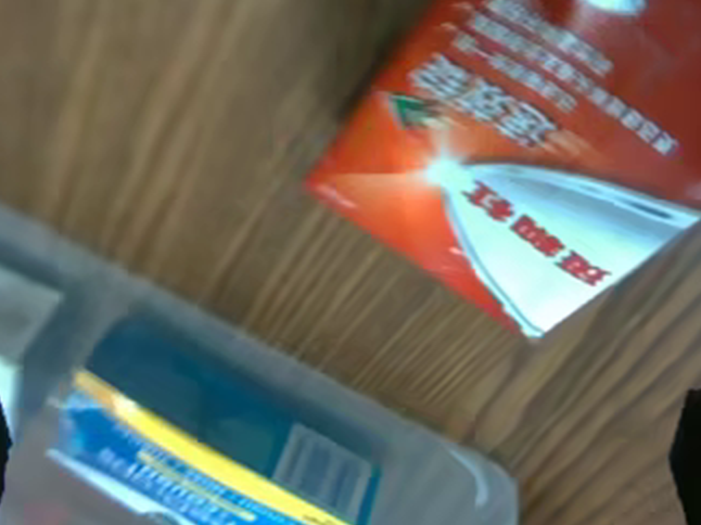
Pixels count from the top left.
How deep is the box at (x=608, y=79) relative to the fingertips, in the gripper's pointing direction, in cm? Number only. 5.4
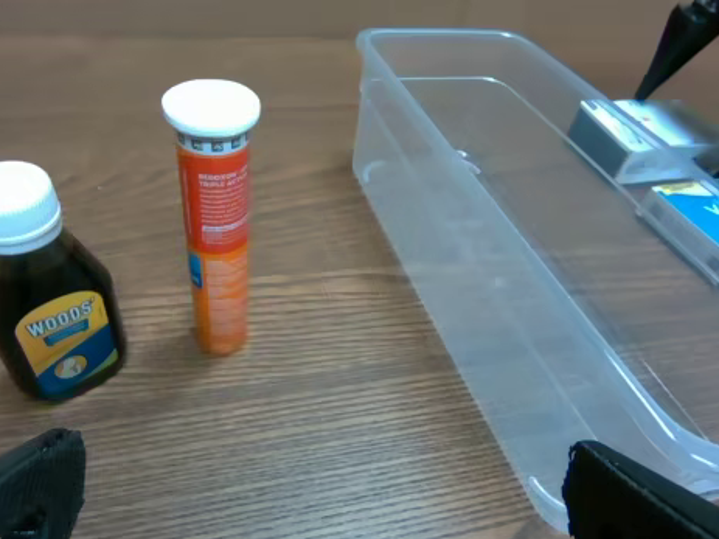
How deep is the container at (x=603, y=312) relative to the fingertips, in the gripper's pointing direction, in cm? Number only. 20.6
